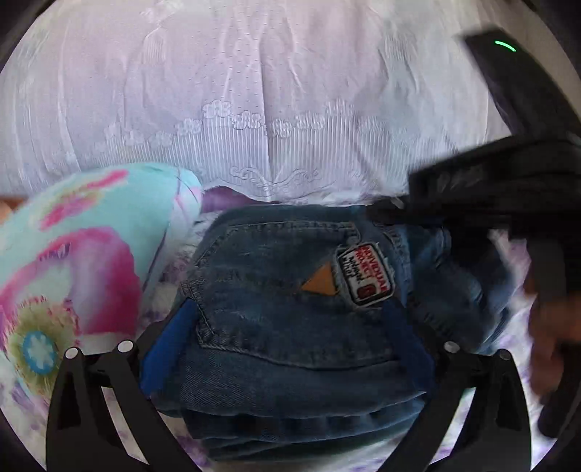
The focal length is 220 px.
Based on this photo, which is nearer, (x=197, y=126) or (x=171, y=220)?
(x=171, y=220)

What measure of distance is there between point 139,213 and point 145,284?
102 mm

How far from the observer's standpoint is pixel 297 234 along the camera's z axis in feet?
0.47

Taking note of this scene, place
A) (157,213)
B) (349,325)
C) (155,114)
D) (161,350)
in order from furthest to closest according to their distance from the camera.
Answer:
(155,114)
(157,213)
(349,325)
(161,350)

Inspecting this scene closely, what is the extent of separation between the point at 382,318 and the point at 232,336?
0.08 m

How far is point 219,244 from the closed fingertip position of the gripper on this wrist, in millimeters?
55

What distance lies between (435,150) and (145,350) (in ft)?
1.55

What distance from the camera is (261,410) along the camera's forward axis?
7.2 cm

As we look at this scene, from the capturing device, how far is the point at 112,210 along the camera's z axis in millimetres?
231

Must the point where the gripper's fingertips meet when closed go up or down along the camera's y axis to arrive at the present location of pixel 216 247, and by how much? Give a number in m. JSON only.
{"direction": "up", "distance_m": 0.029}

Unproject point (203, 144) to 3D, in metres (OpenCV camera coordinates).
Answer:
(-0.152, -0.167, 0.354)

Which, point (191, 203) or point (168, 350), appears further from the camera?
point (191, 203)

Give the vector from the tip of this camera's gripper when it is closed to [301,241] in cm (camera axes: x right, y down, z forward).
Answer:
(0.8, -3.2, 1.0)

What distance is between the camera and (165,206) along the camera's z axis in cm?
28.1

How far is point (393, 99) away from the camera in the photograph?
0.30 m

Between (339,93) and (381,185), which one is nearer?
(339,93)

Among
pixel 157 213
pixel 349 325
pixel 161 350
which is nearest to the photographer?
pixel 161 350

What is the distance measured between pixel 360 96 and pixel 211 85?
25.2 centimetres

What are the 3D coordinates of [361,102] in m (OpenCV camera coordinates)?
(0.123, -0.230, 0.315)

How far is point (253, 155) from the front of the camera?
37.8 centimetres

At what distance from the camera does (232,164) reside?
38.6cm

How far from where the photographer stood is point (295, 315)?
111 millimetres

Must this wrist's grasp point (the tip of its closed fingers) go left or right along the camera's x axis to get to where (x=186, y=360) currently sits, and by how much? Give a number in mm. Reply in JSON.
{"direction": "left", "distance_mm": 50}

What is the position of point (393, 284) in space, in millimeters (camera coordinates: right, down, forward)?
(60, 26, 115)

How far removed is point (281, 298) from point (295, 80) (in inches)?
13.74

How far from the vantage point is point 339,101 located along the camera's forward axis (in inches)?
12.61

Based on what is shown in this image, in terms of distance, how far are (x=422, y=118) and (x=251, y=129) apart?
0.31m
